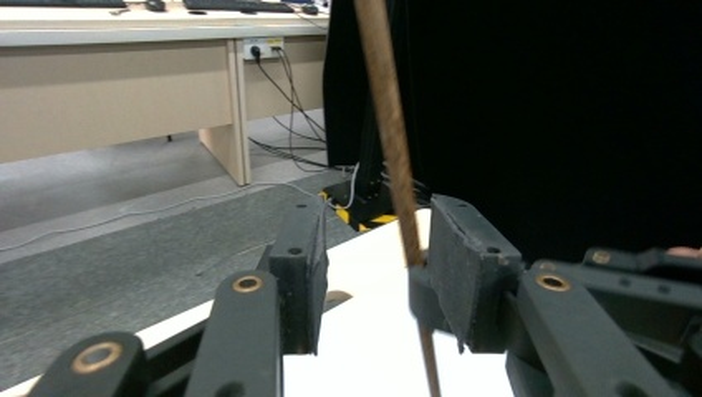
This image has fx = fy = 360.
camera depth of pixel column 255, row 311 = 6.2 centimetres.
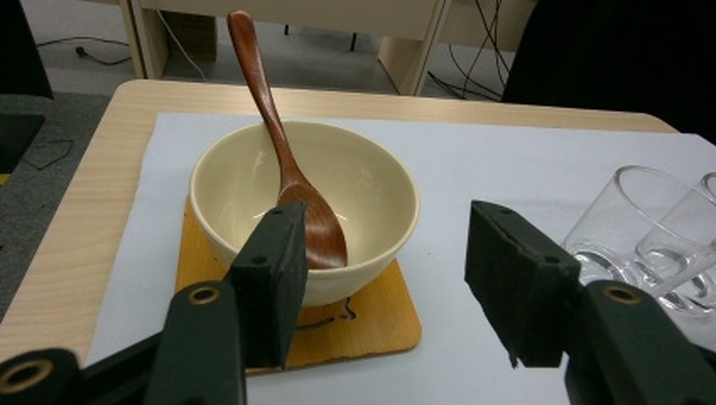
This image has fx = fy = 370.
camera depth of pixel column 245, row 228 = 23.0 centimetres.
